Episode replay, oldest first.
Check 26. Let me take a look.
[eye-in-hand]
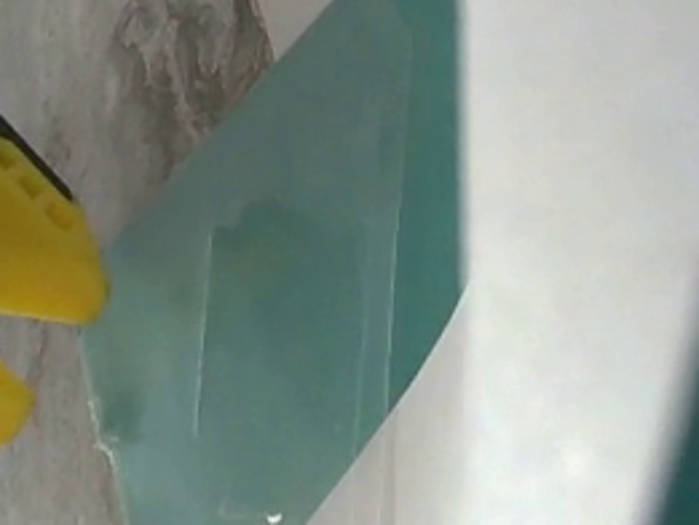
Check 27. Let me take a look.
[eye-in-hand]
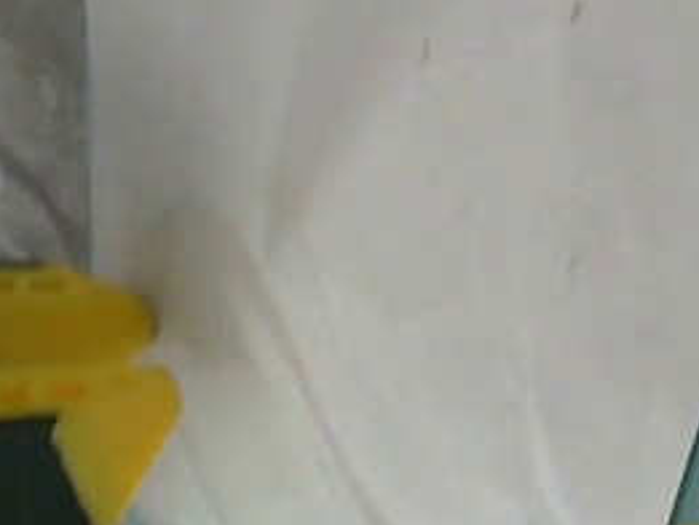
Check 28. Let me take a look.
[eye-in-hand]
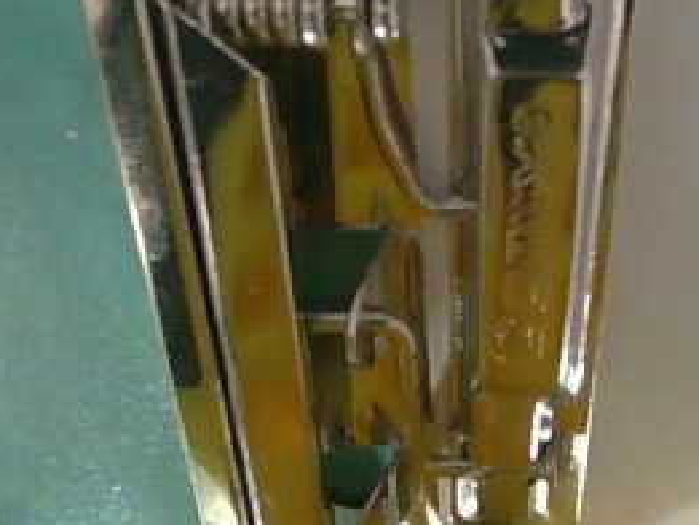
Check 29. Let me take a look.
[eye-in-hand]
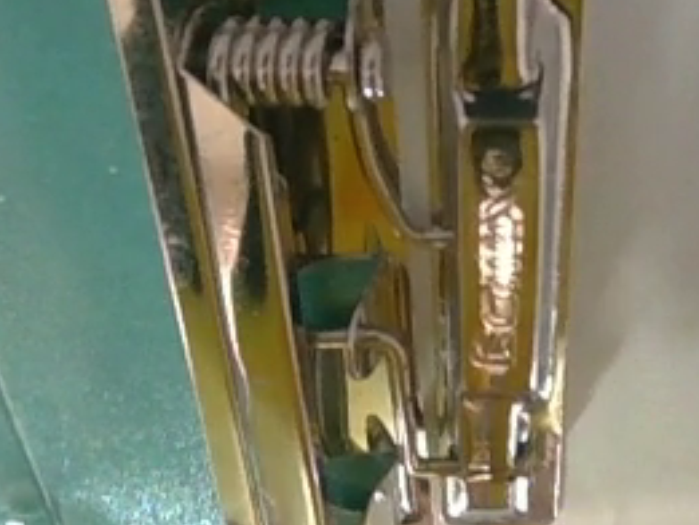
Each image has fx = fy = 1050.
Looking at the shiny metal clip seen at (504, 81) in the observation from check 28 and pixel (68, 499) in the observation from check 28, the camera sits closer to the shiny metal clip seen at (504, 81) in the observation from check 28.
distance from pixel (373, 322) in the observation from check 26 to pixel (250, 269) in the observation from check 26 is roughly 6 centimetres
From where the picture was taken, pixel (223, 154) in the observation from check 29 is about 7 centimetres away.
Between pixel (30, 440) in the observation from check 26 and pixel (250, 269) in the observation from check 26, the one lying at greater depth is pixel (30, 440) in the observation from check 26.
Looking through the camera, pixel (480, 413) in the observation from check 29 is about 9 centimetres away.
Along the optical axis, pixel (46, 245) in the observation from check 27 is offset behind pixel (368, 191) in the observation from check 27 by 16 centimetres.
